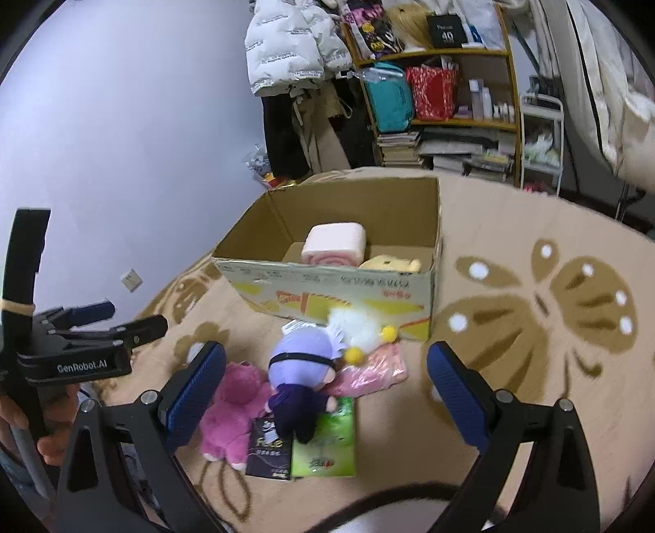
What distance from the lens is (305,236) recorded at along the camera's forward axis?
0.400m

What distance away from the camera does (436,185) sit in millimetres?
243

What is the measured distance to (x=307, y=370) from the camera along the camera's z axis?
19.1 centimetres

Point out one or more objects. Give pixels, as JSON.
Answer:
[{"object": "black bag", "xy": [446, 30]}]

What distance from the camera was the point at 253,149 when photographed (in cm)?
121.6

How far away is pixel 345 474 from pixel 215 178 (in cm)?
130.8

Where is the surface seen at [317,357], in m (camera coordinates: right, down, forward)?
(-0.007, 0.069, 0.197)

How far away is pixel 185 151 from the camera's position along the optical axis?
0.974 meters

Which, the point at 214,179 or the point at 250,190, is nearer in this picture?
the point at 214,179

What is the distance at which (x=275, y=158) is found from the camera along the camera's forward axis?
1.125 metres

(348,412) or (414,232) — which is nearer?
(348,412)

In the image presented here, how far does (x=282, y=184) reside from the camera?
48.77 inches

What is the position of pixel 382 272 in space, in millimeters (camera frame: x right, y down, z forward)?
(41, 1, 182)

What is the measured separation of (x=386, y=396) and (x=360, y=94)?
1.316 meters

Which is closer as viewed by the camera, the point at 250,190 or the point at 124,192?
the point at 124,192

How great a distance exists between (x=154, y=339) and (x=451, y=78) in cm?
118.5

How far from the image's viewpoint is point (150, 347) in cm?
34.0

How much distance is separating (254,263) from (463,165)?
1.091 m
